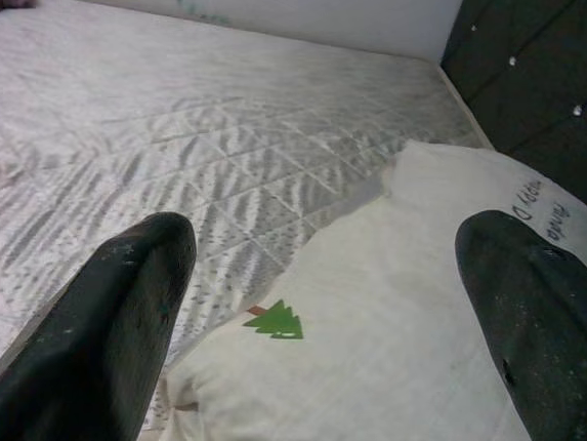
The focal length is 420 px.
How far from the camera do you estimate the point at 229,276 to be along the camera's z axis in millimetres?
546

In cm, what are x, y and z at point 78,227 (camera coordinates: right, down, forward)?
(-29.1, 0.9, 56.9)

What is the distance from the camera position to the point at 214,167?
27.99 inches

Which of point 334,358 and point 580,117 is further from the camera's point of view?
point 580,117

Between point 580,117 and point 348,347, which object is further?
point 580,117

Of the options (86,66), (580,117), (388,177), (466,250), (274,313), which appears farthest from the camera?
(86,66)

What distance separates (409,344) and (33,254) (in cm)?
46.5

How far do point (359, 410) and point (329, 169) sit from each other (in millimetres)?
520

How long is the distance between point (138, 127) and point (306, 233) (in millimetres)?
382

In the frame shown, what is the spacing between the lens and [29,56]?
912 mm

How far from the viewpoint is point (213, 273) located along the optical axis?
0.55m

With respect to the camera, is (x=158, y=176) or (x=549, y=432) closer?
(x=549, y=432)

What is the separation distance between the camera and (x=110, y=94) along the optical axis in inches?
33.00

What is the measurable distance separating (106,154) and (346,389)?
572 mm

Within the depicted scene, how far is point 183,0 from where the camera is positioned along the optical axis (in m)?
1.22

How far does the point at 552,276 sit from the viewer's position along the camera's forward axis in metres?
0.07

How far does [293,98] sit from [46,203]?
0.56m

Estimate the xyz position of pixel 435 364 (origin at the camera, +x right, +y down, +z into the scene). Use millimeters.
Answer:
(106, 107, 311)

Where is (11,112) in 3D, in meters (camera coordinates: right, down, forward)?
(-0.504, -0.194, 0.749)

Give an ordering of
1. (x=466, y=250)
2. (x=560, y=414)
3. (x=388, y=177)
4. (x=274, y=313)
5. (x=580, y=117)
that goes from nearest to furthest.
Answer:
(x=560, y=414), (x=466, y=250), (x=274, y=313), (x=388, y=177), (x=580, y=117)

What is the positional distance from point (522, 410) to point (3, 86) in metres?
0.99

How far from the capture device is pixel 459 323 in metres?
0.33

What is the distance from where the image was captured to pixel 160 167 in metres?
0.69
